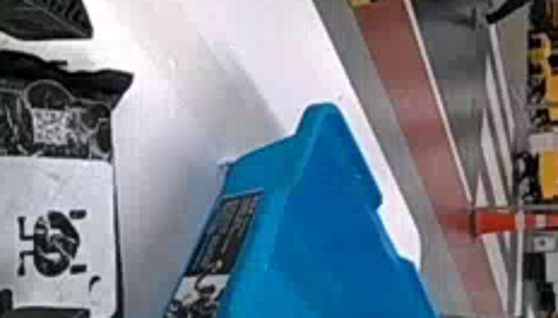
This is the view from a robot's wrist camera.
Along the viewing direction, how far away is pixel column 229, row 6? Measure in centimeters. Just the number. 37
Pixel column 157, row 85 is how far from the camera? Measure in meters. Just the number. 0.30
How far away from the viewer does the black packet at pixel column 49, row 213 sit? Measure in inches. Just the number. 8
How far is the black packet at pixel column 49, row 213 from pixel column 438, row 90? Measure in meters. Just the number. 4.11
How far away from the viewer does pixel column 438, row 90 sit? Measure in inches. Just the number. 160
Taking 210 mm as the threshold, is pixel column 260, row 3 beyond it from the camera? yep
